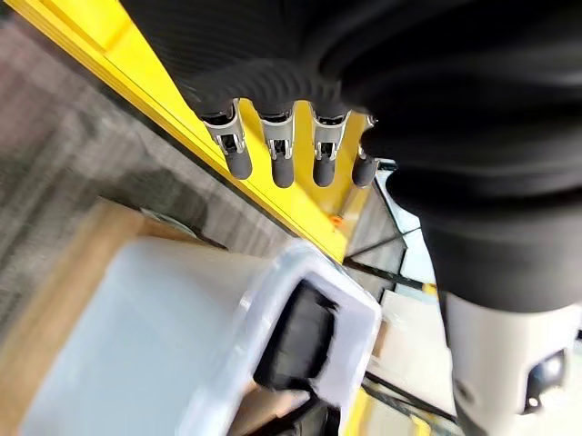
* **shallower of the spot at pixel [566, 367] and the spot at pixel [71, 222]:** the spot at pixel [566, 367]
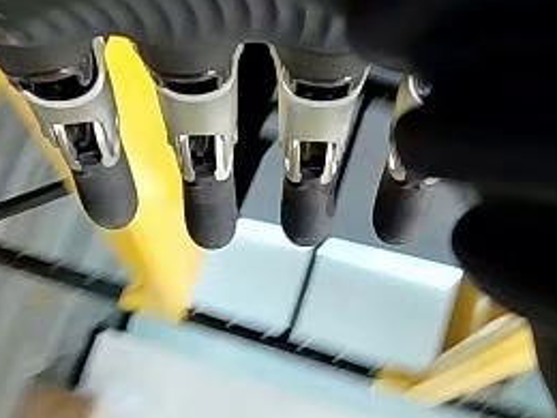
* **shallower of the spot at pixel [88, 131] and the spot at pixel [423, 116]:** the spot at pixel [423, 116]
